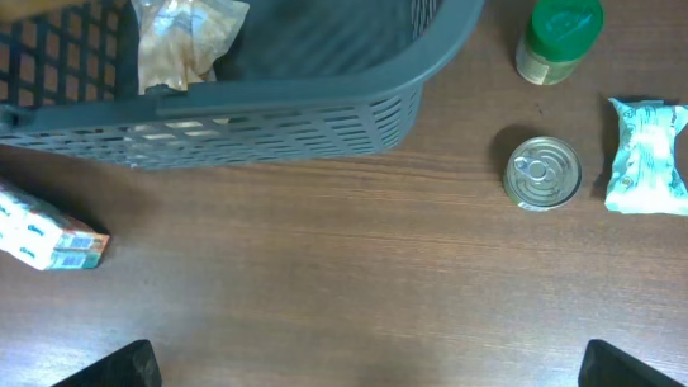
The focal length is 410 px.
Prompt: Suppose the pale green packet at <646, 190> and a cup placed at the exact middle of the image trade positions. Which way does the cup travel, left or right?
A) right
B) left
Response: A

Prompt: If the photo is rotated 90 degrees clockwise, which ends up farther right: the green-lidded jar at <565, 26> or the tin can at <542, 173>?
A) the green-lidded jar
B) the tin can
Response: A

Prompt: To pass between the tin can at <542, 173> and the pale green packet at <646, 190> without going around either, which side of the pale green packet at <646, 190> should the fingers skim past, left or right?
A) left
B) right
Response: A

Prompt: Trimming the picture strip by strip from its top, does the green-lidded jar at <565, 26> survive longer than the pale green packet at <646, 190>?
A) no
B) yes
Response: A

